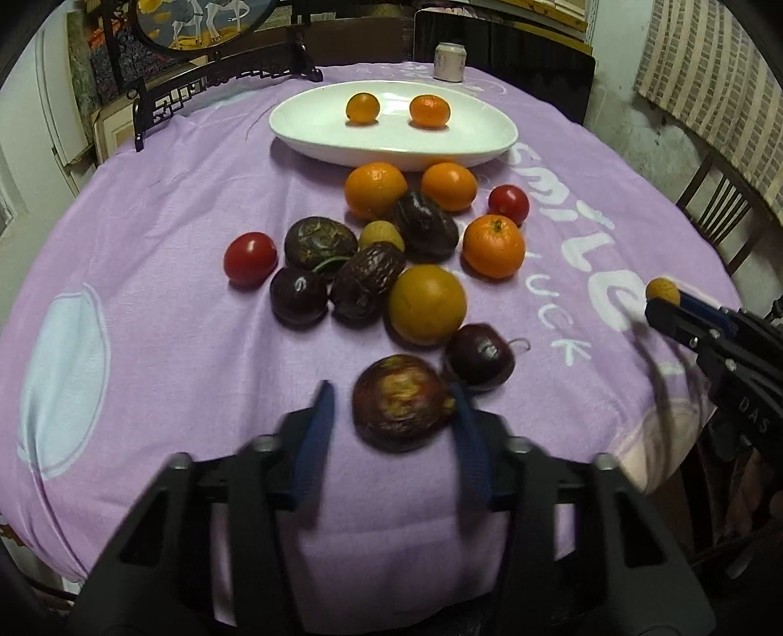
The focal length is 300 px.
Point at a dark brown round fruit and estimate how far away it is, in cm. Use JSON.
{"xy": [479, 356], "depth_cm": 11.7}
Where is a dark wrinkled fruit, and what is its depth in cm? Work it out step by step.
Pixel: (403, 402)
Endpoints: (365, 369), (430, 438)
Size in pixels = sqrt((430 - 365)^2 + (438 - 369)^2) = 95 px
True size ≈ 3.6 cm
Distance from the camera = focal length * true size / size in pixels = 300 * 3.6 / 95 = 11.4 cm
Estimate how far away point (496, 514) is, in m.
0.09
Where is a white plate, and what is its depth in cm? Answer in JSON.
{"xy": [311, 122], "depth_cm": 27.7}
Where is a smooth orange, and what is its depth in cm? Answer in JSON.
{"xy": [493, 243], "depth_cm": 15.5}
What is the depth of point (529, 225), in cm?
20.3
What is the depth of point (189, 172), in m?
0.23
